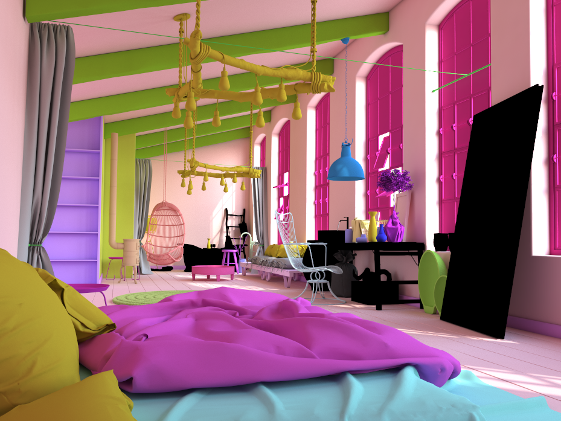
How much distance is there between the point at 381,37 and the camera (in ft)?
26.1

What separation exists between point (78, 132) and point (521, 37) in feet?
23.5

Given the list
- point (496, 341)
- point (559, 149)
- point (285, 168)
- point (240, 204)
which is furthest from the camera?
point (240, 204)

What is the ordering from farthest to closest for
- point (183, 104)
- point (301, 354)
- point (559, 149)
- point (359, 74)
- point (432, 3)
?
point (183, 104), point (359, 74), point (432, 3), point (559, 149), point (301, 354)

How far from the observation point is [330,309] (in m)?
6.42

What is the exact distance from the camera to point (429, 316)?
5942 mm

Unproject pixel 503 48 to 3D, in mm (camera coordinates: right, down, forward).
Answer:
(2242, -1630, 5439)

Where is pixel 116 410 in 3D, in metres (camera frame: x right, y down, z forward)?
(-0.48, 0.58, 1.54)

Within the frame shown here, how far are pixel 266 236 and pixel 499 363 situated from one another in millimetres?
10073

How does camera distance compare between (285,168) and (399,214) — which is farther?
(285,168)

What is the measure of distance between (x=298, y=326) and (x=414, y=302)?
441 cm

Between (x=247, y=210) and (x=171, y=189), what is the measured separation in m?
2.27

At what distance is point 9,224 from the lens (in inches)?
161

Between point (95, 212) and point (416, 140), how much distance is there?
18.5ft

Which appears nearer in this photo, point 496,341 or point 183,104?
point 496,341

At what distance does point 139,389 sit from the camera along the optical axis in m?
1.92

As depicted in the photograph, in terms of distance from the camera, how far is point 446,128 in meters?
6.71

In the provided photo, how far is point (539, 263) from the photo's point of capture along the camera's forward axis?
490cm

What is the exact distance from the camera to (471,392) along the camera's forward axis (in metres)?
2.89

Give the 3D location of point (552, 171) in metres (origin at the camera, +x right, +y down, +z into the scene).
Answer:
(2.54, -0.37, 5.05)

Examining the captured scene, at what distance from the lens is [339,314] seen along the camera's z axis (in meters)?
2.95

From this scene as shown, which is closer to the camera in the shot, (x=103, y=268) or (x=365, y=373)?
(x=365, y=373)

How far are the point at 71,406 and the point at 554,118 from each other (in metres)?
4.96
